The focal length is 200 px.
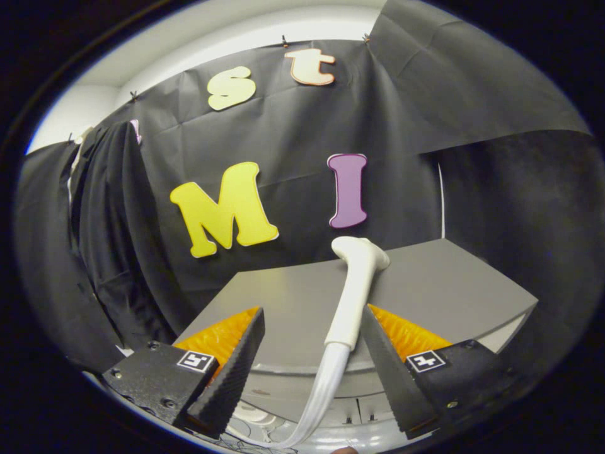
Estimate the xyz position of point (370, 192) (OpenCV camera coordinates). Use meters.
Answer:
(0.238, -0.143, 0.682)

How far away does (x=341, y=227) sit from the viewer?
0.713 metres

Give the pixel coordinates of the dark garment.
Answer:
(109, 227)

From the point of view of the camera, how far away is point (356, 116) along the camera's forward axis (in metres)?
0.595

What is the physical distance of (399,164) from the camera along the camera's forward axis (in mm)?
607

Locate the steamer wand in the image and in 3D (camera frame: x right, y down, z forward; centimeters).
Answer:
[353,296], at (5.5, 8.7, 20.6)

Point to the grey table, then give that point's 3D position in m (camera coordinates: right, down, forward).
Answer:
(450, 284), at (0.210, 0.095, 0.221)

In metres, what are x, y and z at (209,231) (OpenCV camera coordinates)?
(-0.337, 0.018, 0.680)

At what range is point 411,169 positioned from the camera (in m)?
0.592

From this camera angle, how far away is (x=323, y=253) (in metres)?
0.733

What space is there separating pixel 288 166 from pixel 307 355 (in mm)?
623

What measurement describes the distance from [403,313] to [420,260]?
6.37 inches

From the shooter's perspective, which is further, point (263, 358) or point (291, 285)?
point (291, 285)

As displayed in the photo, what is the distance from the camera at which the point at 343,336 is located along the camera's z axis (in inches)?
6.36

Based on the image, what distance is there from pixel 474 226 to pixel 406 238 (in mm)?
274

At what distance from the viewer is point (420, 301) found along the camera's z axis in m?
0.213

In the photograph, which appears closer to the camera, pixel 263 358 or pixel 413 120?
pixel 263 358

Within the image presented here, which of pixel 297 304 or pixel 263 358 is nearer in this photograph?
pixel 263 358

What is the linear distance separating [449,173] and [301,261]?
63.1cm

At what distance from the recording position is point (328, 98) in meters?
0.585
